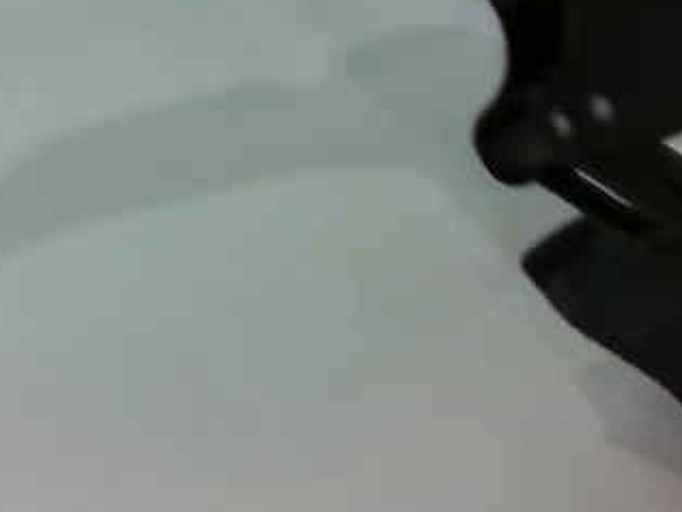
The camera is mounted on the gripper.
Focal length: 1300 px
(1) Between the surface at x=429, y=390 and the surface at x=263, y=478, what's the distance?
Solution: 0.052 metres
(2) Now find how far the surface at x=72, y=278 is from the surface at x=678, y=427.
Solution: 0.187 metres
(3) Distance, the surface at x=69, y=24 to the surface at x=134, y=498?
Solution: 0.267 metres
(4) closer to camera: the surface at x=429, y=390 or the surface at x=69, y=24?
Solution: the surface at x=429, y=390
